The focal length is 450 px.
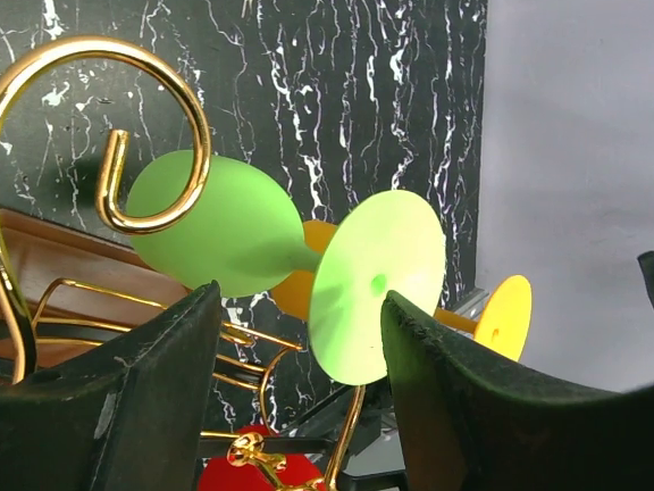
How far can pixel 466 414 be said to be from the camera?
71mm

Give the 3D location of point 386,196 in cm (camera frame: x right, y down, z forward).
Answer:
(2.1, -1.7, 15.6)

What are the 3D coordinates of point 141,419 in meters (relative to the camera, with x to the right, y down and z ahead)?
(-0.033, 0.031, 0.078)

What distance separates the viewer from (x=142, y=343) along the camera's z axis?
91 mm

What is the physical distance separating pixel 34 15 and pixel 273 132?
21.9 centimetres

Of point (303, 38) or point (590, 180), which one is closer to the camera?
point (303, 38)

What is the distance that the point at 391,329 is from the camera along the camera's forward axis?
13.0 cm

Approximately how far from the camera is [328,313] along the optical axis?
151 mm

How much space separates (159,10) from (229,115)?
102 mm

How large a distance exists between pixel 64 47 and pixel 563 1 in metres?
0.76

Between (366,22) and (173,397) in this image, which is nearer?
(173,397)

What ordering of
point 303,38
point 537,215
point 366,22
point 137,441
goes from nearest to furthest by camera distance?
point 137,441
point 303,38
point 366,22
point 537,215

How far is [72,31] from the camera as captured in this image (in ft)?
0.99

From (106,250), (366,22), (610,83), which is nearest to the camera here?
(106,250)

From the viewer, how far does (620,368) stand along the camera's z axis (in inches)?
30.00

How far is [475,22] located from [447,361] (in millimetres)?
718

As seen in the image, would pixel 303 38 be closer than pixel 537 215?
Yes

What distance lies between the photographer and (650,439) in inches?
1.53

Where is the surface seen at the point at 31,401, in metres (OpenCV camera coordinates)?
(-0.032, 0.017, 0.047)

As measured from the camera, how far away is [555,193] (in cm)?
73.7

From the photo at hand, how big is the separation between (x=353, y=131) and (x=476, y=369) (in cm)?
47.7

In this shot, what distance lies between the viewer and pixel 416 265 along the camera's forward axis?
0.587 feet

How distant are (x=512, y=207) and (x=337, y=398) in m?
0.45
